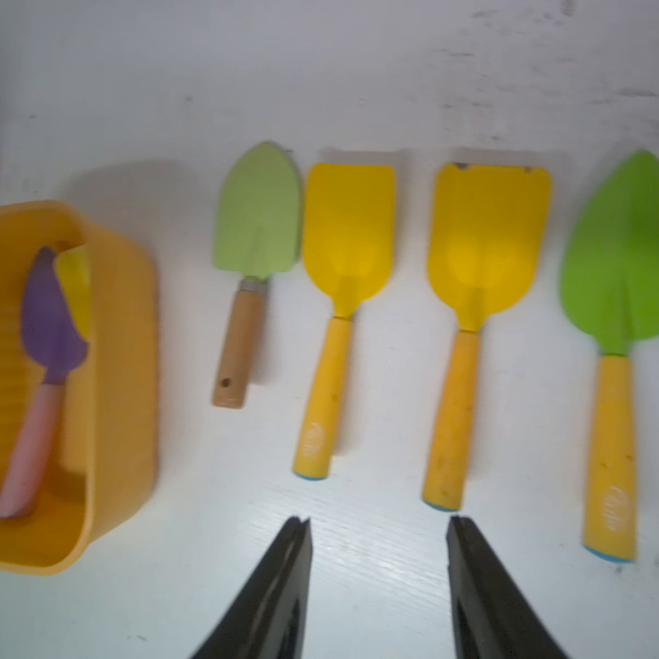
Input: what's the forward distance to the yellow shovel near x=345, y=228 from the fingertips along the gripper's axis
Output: ~19.9cm
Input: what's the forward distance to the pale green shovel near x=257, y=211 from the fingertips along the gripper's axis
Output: ~23.0cm
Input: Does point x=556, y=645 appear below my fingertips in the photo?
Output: yes
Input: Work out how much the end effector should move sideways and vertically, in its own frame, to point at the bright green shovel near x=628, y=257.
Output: right 15.7cm / up 2.3cm
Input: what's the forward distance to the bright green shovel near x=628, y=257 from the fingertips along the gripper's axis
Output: ~15.7cm
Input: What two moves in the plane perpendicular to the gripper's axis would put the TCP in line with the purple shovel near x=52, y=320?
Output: left 28.0cm / down 5.1cm
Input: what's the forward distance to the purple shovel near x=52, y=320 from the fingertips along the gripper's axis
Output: ~22.8cm
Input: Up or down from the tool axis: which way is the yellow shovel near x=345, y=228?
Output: up
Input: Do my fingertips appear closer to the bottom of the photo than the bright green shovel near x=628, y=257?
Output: yes
